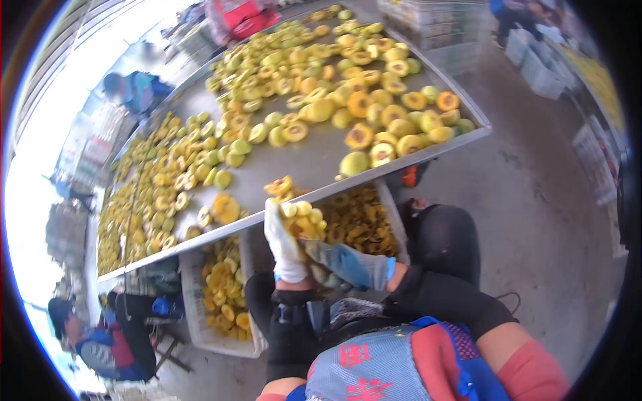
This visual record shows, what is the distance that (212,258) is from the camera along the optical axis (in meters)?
0.792

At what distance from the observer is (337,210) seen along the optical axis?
0.657 metres

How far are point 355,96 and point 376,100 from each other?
2.18 inches

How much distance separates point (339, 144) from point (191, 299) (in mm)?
819

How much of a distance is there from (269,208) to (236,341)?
658 mm

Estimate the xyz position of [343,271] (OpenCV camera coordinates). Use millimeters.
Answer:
(35, 112, 297)

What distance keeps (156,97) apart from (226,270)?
1443 millimetres

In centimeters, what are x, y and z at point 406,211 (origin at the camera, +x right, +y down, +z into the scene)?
(35.1, 5.7, 78.8)

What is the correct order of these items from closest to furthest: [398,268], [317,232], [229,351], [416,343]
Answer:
[416,343] → [398,268] → [317,232] → [229,351]

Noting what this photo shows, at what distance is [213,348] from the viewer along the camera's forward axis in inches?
22.40

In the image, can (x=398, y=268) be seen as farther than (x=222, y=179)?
No

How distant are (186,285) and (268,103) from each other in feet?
2.556

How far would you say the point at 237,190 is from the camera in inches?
22.03

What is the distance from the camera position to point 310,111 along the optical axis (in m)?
0.515

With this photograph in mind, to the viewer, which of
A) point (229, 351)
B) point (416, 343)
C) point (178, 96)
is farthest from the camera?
point (178, 96)

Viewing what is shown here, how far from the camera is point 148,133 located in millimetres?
926

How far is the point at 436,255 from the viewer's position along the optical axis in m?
0.286

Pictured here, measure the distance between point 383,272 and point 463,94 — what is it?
0.474 meters

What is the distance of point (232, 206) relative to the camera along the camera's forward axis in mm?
489

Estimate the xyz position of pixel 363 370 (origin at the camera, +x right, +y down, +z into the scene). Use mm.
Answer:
(51, 206, 177)

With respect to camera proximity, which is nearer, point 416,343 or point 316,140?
point 416,343

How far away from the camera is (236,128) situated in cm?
60.4
